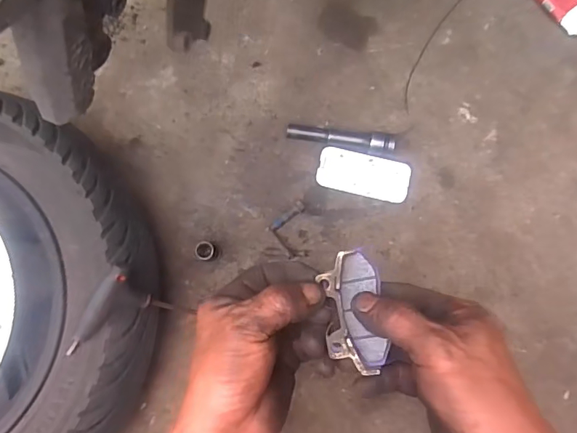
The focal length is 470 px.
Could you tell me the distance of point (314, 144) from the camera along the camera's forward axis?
0.482 m

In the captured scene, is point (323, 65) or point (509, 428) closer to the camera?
point (509, 428)

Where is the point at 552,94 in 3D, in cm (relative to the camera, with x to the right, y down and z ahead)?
(28.3, -13.1, 50.2)

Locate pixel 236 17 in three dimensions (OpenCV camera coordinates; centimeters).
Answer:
(-5.5, -21.1, 49.9)

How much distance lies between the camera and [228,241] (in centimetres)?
46.6

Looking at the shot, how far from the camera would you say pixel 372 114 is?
1.605ft

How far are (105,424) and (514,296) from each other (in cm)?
39.1

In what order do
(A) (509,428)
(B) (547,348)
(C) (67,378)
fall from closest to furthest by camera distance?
(A) (509,428) → (C) (67,378) → (B) (547,348)

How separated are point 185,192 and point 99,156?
0.091 m

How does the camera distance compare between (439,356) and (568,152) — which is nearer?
(439,356)

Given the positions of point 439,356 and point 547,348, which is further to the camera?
point 547,348

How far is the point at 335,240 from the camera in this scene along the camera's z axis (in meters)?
0.469

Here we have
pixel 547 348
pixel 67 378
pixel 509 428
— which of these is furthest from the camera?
pixel 547 348

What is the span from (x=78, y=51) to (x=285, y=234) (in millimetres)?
267

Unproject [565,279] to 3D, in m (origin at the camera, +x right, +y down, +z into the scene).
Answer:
(0.278, 0.063, 0.471)

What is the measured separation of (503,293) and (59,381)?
40.7cm

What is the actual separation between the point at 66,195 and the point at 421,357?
29.5 cm

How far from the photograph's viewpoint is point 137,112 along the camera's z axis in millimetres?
482

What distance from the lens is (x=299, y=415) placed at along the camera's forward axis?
43.9 centimetres

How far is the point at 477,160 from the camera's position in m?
0.486

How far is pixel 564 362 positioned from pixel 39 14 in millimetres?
508

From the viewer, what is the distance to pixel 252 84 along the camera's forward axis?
490 mm

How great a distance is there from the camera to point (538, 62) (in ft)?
1.669
